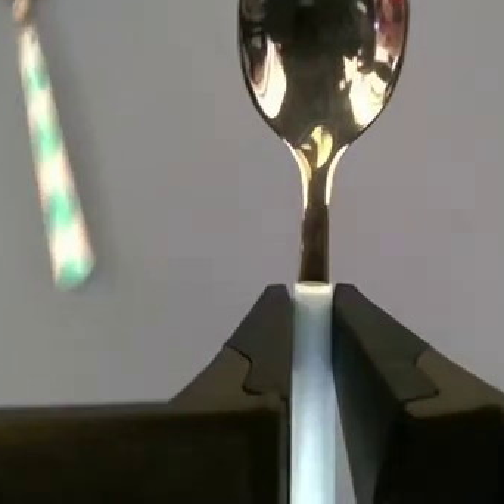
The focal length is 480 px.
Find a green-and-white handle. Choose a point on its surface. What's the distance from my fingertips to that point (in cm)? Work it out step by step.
Where the fingertips would meet: pixel (307, 321), depth ~ 10.9 cm
Green-and-white handle: pixel (64, 221), depth ~ 20.8 cm
Ahead = object depth - fingertip depth = 20.8 - 10.9 = 9.9 cm
Right of the fingertips ~ -9.5 cm
Down from the fingertips ~ -2.6 cm
Distance = sqrt(ahead**2 + right**2 + down**2) = sqrt(9.9**2 + (-9.5)**2 + (-2.6)**2) = 14.0 cm
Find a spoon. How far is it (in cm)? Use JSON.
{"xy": [323, 19], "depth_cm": 10.4}
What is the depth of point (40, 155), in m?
0.211
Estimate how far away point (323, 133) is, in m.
0.106
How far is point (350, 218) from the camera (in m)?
0.214
